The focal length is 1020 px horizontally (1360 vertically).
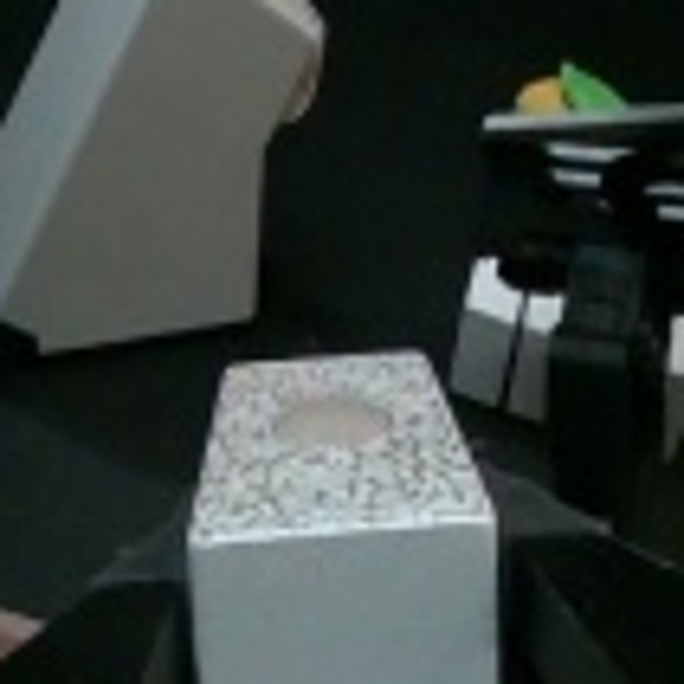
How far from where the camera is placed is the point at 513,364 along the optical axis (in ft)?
1.23

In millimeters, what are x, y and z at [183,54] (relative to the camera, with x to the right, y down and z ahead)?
(-52, -71, 333)

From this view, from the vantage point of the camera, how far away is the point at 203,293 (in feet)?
1.26

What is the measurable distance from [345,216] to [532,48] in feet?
0.54

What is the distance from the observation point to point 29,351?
380 mm

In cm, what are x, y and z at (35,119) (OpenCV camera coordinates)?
(-11.2, -6.1, 36.8)

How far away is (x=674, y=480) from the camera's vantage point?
1.237ft

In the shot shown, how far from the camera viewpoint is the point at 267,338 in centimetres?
39.9

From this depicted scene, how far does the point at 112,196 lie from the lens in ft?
1.15

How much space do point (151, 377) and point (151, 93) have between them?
8.4cm

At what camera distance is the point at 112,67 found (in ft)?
1.08

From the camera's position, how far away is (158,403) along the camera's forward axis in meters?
0.37

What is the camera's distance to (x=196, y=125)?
13.69 inches

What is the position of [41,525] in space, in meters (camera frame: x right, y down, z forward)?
(-0.100, 0.046, 0.334)
